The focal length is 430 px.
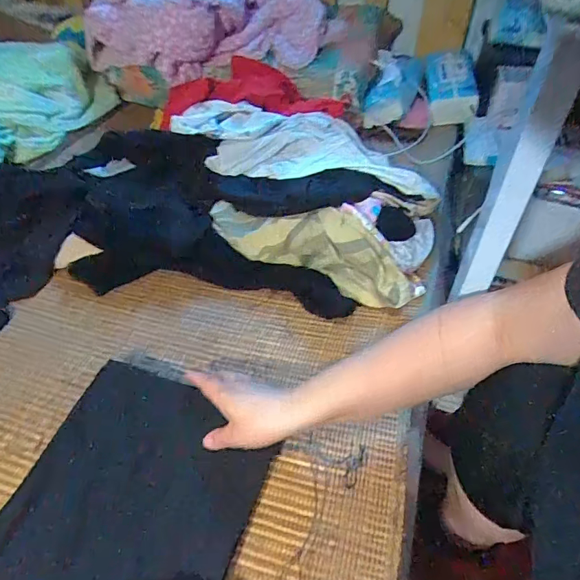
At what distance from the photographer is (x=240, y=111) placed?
2.369ft

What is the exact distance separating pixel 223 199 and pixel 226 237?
0.250ft

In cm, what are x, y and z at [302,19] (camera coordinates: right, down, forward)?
(2.5, -56.9, 89.8)

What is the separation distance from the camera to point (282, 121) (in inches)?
28.04

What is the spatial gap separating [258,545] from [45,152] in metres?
0.817

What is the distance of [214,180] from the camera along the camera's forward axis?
0.669 m

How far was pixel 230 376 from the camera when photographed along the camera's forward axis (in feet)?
1.491

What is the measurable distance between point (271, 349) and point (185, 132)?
1.327ft

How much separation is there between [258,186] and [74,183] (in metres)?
0.341

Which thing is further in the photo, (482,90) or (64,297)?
(482,90)

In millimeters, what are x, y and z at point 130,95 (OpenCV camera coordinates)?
(-398, -485, 1062)

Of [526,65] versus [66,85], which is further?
[66,85]

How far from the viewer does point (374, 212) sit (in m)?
0.573

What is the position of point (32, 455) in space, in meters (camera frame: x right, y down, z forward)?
(-0.271, 0.175, 0.450)

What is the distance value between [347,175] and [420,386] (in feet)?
1.224

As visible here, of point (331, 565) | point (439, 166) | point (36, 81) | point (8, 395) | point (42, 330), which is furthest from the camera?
point (36, 81)

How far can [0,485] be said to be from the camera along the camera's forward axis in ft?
1.408

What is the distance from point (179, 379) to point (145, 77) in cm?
77.7

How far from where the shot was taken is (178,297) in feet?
1.971

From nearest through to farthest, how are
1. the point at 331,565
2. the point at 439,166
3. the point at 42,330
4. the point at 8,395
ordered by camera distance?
the point at 331,565
the point at 8,395
the point at 42,330
the point at 439,166

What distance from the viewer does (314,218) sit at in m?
0.562

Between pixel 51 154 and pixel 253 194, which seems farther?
pixel 51 154

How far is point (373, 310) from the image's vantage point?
552 millimetres
